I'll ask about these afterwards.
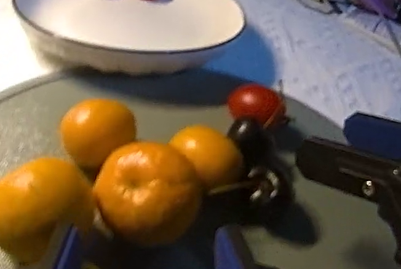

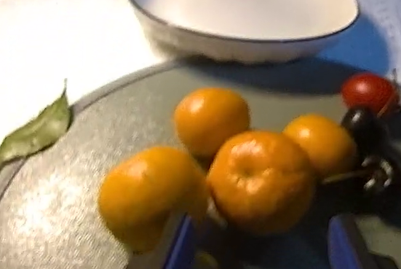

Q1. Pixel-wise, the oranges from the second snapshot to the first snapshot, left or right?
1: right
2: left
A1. 2

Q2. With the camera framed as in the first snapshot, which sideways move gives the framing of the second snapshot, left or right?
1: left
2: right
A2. 1

